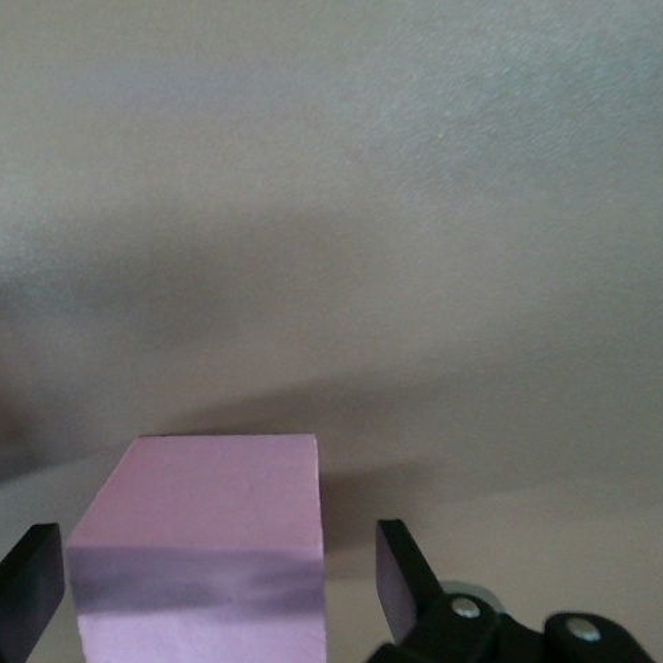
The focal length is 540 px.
[request] Am I, at my fingertips, closer than 9.7 centimeters to the pink block at x=205, y=532?
(A) No
(B) Yes
[reply] B
